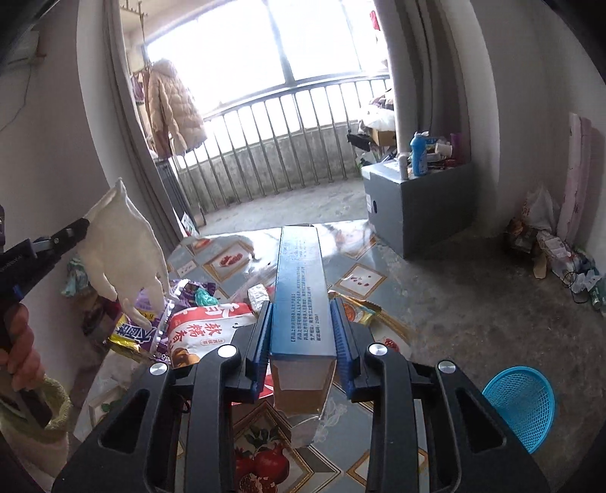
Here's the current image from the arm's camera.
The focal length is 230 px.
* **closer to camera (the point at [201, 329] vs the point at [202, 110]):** the point at [201, 329]
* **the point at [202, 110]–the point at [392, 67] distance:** 1.93 meters
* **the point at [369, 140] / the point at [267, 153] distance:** 1.09 meters
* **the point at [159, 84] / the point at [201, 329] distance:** 2.02 meters
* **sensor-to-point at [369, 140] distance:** 1.59 meters
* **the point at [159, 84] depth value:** 1.25 meters
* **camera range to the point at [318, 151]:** 2.21 meters
